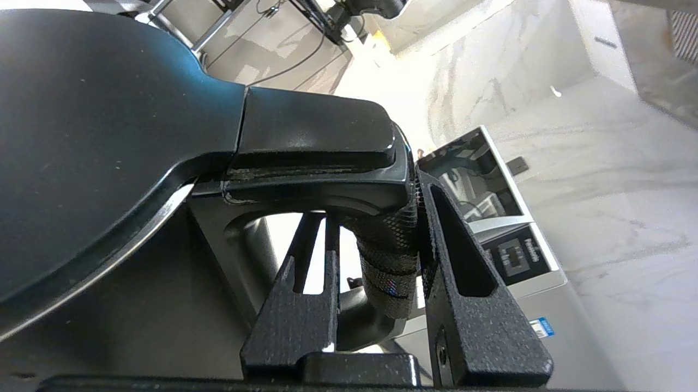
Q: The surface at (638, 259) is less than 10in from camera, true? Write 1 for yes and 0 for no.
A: 0
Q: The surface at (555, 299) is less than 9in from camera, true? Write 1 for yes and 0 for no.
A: 0
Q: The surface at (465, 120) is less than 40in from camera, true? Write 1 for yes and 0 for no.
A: 0
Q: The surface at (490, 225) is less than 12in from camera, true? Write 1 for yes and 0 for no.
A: 0
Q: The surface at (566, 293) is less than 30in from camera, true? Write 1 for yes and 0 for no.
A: 1
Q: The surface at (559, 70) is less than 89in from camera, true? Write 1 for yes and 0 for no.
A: 1
